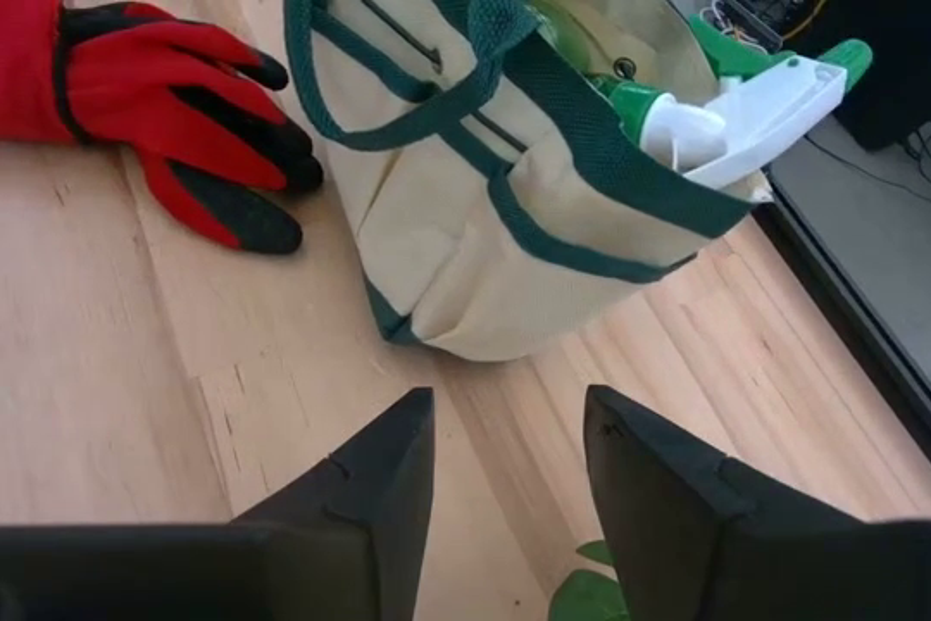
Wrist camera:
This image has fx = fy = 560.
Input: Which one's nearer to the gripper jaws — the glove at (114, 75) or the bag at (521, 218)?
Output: the bag
